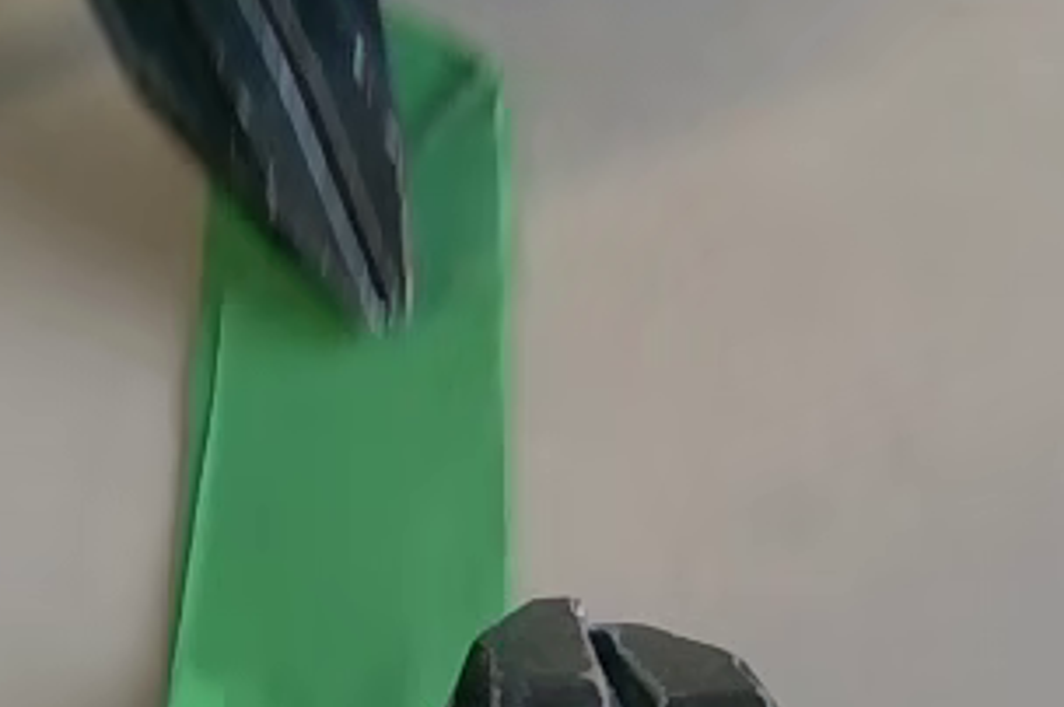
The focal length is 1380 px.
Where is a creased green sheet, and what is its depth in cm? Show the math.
Pixel: (344, 572)
Edge pixels: (190, 447), (509, 485)
Apparent span = sqrt((509 - 190)^2 + (485 - 447)^2) = 321 px
Actual span: about 3.6 cm
Distance from the camera = focal length * actual span / apparent span = 1380 * 3.6 / 321 = 15.5 cm
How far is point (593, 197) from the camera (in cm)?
16.6
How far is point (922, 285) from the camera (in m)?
0.155
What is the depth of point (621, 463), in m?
0.147
